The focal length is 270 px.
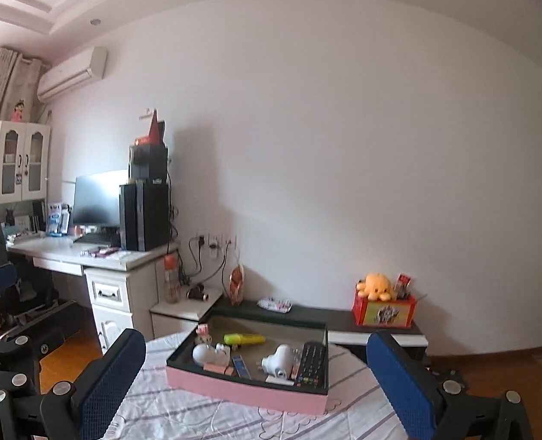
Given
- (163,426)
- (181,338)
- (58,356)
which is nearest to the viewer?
(163,426)

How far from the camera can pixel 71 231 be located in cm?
167.4

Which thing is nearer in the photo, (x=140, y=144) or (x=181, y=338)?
(x=181, y=338)

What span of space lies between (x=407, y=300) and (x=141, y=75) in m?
2.25

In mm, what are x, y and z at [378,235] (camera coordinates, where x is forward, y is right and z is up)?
(1426, 610, -74)

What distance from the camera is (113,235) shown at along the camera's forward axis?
1504 mm

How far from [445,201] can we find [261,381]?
1.51 metres

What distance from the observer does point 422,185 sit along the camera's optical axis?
53.93 inches

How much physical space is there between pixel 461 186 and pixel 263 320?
148.9 cm

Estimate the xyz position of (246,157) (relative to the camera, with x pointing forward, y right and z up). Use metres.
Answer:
(1.502, -0.135, 0.364)

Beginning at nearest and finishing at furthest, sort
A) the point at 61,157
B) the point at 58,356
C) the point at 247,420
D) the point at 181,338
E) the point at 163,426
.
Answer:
1. the point at 163,426
2. the point at 247,420
3. the point at 181,338
4. the point at 58,356
5. the point at 61,157

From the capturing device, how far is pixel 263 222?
4.961 feet

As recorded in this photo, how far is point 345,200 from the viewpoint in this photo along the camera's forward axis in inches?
56.69

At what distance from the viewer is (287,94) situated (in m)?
1.45

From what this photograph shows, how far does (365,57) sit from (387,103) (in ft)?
1.11

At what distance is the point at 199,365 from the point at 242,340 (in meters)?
0.13

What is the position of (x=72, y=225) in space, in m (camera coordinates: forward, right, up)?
(1.679, -1.565, 0.013)

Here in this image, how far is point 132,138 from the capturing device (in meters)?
1.60

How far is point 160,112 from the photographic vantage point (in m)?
1.56

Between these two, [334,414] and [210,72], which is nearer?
[334,414]

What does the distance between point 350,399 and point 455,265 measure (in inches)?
56.01

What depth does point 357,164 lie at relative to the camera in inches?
55.91

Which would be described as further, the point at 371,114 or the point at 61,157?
the point at 61,157
